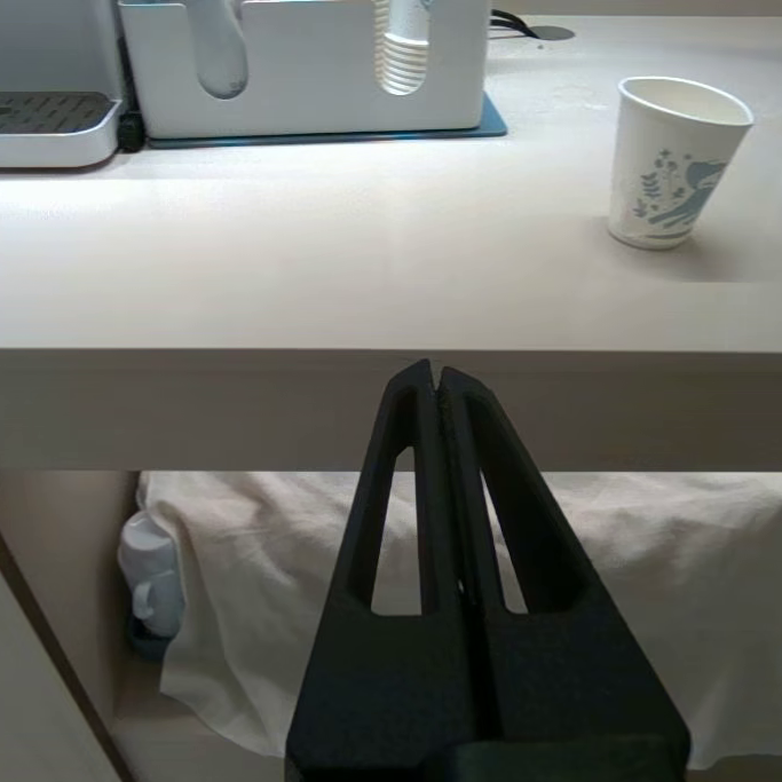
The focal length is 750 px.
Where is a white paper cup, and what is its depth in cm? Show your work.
Position in the image: (674, 162)
Edges: (674, 246), (687, 80)
Span in pixels = √((687 - 674)² + (246 - 80)²) = 167 px
Physical span ≈ 10.1 cm
Depth = focal length × physical span / span in pixels = 750 × 10.1 / 167 = 45.4 cm
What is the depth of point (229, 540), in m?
0.720
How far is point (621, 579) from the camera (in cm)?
71.2
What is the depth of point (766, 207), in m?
0.528
